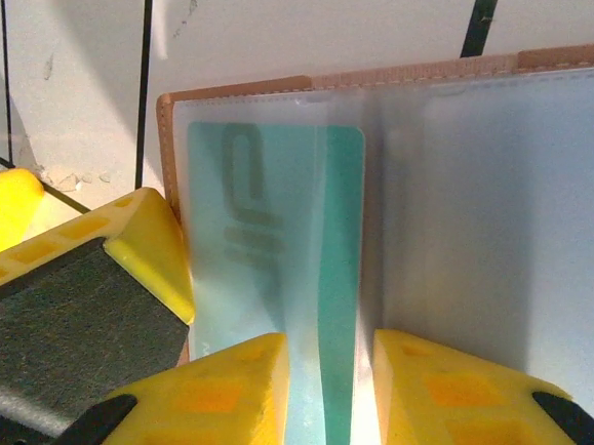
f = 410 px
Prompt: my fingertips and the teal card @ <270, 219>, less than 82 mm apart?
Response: Yes.

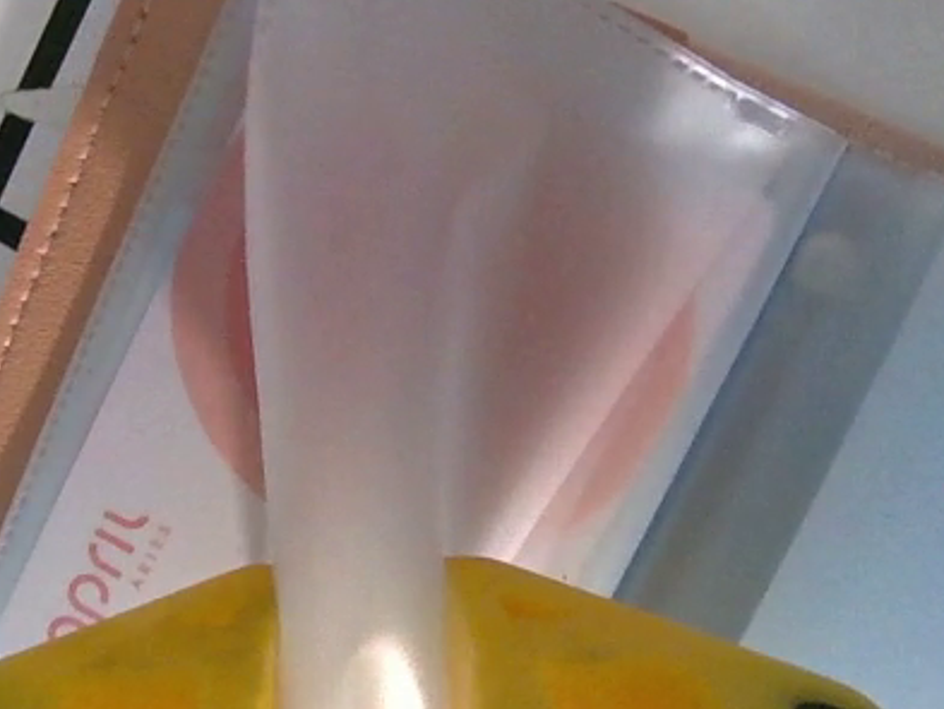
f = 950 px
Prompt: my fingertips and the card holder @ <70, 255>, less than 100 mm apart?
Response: Yes.

